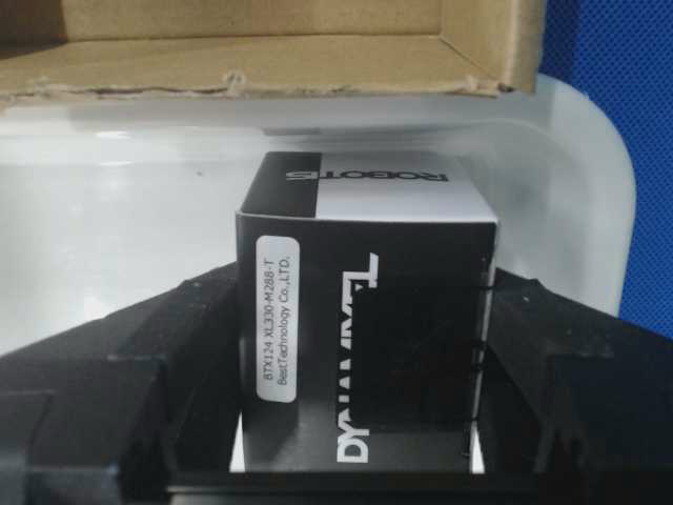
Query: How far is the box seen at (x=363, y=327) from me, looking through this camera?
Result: 12.6cm
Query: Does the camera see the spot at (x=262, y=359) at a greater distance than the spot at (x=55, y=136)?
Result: no
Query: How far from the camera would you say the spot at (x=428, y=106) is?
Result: 13.7cm
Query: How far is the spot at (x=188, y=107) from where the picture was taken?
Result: 14.1cm
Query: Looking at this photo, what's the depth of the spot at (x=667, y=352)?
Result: 9.3cm
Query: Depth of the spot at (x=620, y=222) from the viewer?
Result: 14.3cm
